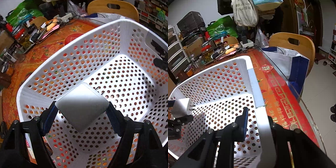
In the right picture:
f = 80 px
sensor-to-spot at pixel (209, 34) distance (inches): 34.9
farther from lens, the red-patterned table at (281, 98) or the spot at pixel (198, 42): spot at pixel (198, 42)
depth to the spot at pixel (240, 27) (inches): 36.1
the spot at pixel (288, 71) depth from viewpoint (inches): 17.8
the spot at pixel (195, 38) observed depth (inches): 27.9
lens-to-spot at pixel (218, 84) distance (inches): 8.8
